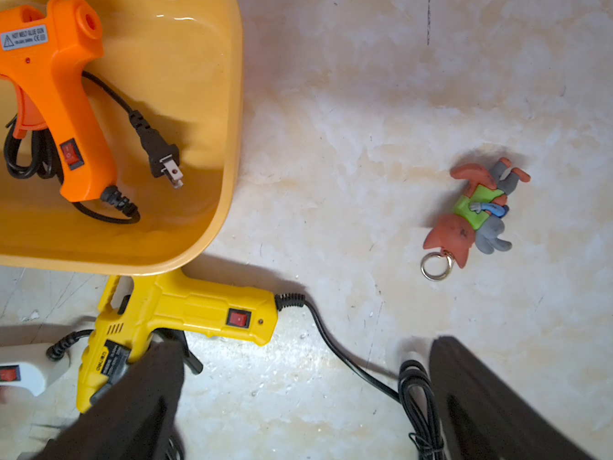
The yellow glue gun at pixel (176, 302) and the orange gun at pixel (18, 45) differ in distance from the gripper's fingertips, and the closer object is the yellow glue gun.
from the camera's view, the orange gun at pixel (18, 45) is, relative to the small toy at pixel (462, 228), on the left.
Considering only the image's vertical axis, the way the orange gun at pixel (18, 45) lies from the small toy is up.
